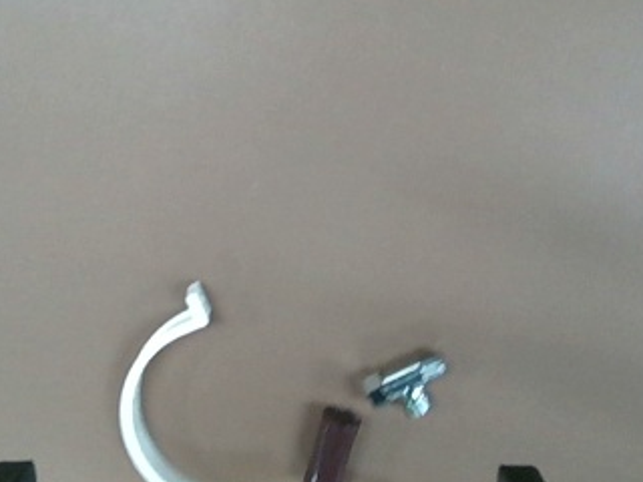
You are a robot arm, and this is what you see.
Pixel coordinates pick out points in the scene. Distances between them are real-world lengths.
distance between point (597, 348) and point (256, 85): 12.4 inches
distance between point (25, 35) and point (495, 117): 13.1 inches
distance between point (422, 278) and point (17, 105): 12.4 inches
